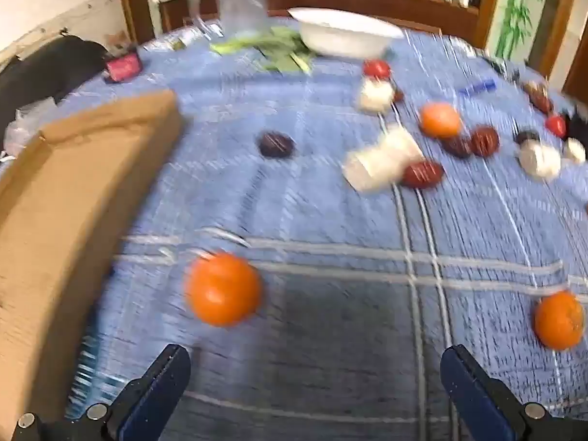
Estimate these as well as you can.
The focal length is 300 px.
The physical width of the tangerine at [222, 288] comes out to 1.3 in.
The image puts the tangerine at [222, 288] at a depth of 4.6 in.
